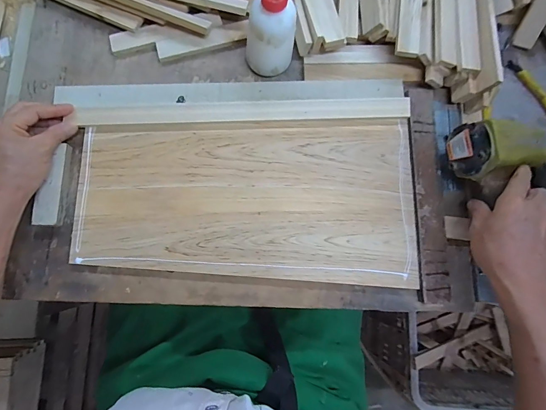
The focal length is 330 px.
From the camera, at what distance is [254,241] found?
410mm

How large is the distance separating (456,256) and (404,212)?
0.08 m

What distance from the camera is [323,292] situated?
41.4 centimetres

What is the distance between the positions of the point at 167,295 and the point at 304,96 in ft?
1.02

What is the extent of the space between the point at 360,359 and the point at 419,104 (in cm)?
36.9

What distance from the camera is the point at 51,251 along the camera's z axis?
394 millimetres

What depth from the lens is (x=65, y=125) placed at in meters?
0.40

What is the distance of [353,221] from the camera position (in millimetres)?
425

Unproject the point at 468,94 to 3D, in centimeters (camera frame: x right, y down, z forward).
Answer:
(25.4, -14.5, 44.5)

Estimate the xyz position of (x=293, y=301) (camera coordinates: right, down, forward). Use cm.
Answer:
(2.4, 12.0, 41.0)

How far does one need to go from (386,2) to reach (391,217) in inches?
11.56

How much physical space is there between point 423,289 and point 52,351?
82.7 centimetres

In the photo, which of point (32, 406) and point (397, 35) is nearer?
point (397, 35)

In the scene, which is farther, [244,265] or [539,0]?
[539,0]

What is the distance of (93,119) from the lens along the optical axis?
417 millimetres

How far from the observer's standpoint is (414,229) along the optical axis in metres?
0.43

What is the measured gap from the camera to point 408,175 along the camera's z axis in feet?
1.44

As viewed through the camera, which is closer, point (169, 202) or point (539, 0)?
point (169, 202)

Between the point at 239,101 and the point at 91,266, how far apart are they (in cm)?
28.2

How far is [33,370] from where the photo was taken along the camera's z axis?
553 mm

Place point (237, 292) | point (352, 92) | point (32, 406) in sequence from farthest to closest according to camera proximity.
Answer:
point (32, 406) > point (352, 92) > point (237, 292)

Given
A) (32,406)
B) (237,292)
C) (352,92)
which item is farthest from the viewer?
(32,406)

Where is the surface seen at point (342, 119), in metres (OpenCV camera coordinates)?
(0.093, -0.115, 0.449)
